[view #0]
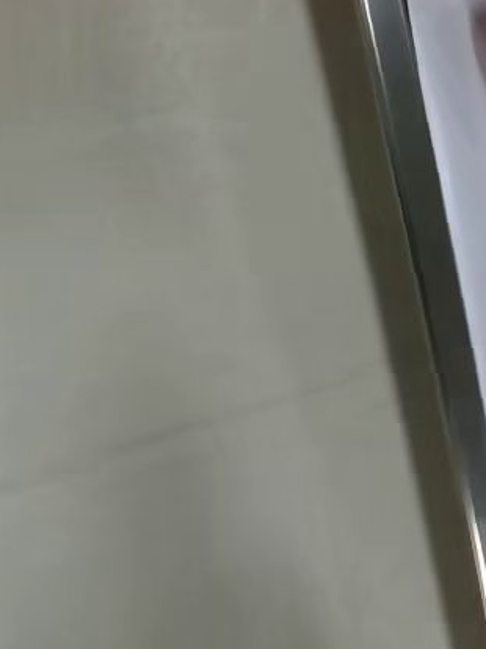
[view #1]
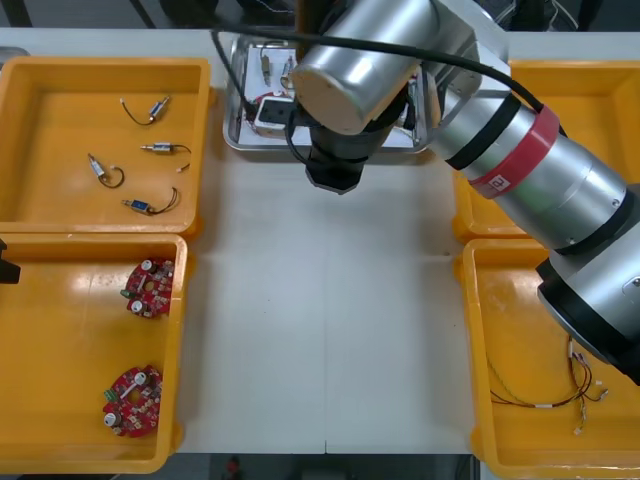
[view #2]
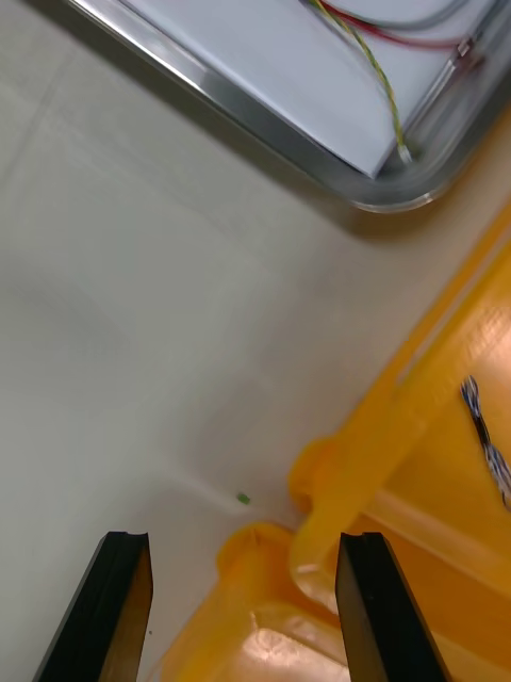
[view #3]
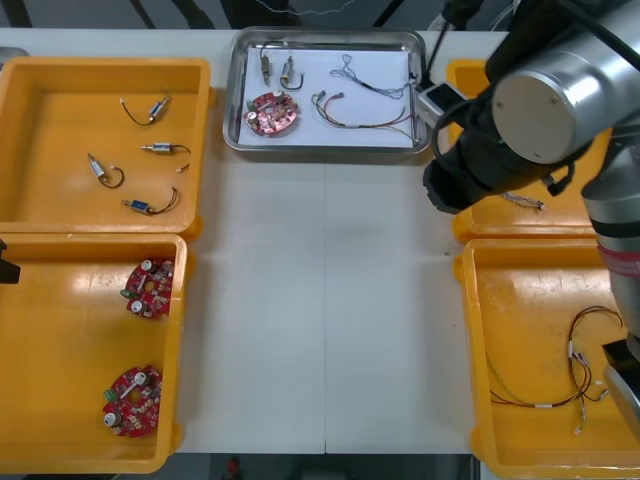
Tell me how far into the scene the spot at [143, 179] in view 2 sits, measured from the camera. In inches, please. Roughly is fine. 8
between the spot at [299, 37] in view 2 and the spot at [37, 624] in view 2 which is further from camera spot at [37, 624] in view 2
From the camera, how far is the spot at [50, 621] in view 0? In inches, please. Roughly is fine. 8
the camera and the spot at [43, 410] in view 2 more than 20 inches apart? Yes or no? No.
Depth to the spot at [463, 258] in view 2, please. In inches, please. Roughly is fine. 8
